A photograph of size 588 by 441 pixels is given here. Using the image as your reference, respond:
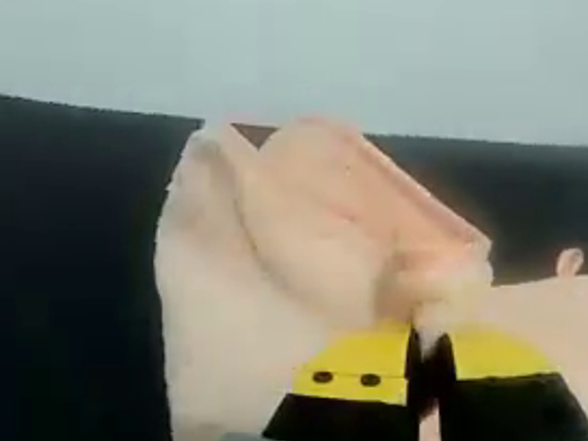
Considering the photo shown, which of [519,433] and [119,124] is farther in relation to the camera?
[119,124]

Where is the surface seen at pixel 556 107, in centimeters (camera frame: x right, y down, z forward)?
(34.6, -14.5, 52.2)

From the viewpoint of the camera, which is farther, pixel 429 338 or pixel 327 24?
pixel 327 24

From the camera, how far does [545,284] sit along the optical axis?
0.270 metres

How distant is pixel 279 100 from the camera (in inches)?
20.48

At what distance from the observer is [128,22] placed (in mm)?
471

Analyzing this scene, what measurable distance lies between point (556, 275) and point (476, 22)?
0.335 m

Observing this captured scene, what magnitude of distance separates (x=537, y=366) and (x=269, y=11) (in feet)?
1.542

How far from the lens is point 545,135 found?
54.3 cm

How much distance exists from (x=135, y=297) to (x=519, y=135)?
510mm

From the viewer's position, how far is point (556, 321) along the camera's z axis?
238mm

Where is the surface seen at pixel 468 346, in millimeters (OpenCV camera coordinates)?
(36, 29, 93)

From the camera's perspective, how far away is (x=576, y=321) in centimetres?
23.6

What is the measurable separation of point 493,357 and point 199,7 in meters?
0.480

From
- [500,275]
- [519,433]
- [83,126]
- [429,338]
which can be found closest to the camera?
[519,433]

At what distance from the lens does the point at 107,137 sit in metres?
0.447

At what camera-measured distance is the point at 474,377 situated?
0.082 metres

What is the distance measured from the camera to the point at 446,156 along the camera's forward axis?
0.481 metres

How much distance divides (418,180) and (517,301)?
7.40 inches

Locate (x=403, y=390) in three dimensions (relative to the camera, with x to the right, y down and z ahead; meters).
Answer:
(0.019, 0.034, 0.085)

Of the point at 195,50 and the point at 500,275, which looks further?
the point at 195,50

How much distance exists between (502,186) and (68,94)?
51.7 centimetres

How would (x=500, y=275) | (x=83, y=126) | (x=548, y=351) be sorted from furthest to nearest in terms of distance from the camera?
1. (x=83, y=126)
2. (x=500, y=275)
3. (x=548, y=351)
